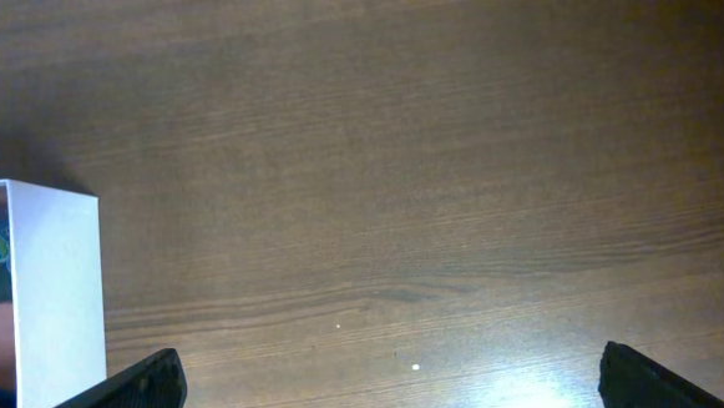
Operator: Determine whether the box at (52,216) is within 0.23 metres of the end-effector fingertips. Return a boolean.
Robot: false
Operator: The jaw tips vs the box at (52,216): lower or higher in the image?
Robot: lower
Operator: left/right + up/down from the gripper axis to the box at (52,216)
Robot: left: 0.253 metres, down: 0.053 metres
